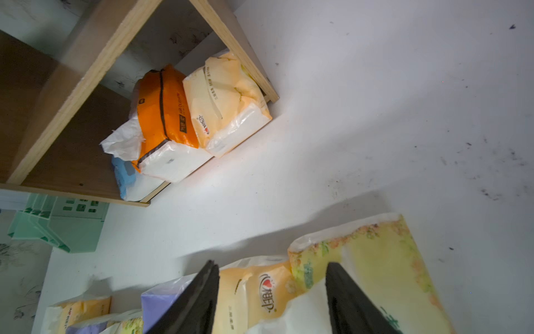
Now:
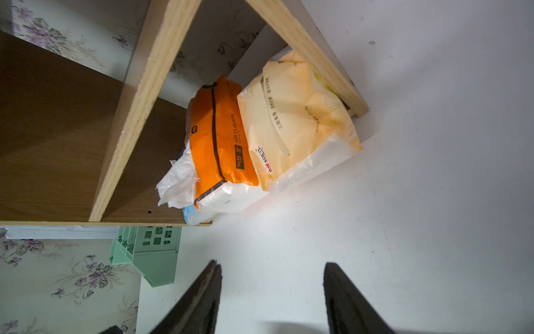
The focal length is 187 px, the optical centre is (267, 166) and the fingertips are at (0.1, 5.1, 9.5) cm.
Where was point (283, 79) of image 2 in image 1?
[220, 68]
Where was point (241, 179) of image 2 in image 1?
[184, 140]
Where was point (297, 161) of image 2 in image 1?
[228, 122]
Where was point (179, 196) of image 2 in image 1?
[125, 149]
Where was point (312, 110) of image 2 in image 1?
[239, 89]
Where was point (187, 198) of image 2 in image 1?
[132, 152]
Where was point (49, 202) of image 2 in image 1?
out of view
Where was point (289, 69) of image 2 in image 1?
[225, 63]
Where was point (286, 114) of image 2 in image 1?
[220, 89]
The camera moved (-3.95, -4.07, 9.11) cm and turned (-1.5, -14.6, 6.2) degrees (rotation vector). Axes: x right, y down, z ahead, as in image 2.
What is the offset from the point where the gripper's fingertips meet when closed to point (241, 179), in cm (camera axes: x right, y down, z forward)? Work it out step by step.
In image 1: (184, 140)
Lens distortion: small, but non-square pixels can throw off triangulation
Estimated depth ≈ 18.3 cm
Right of the camera = (x - centre x) * depth / focal length = (241 - 267) * 18.3 / 187 = -2.5 cm
Down from the camera = (y - centre y) * depth / focal length = (179 - 166) * 18.3 / 187 = 1.3 cm
Offset = (right, down, depth) - fingertips = (-2.5, 1.3, 18.3) - (0.1, 5.1, 9.5) = (-2.6, -3.8, 8.8) cm
Between the fingers? no
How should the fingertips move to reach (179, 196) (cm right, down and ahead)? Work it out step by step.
In image 1: (125, 149)
Lens distortion: small, but non-square pixels can throw off triangulation
Estimated depth ≈ 18.6 cm
Right of the camera ≈ -8.8 cm
Down from the camera ≈ 2.8 cm
Offset = (right, down, depth) - fingertips = (-8.8, 2.8, 18.6) - (0.1, 5.1, 9.5) = (-8.9, -2.3, 9.1) cm
Between the fingers? no
